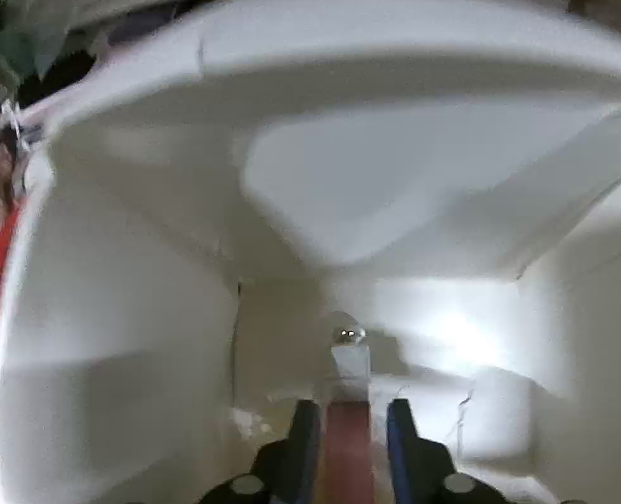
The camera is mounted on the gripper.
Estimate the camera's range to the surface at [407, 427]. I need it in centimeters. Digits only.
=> 9.3
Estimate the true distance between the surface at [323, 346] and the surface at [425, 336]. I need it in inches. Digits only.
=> 2.1
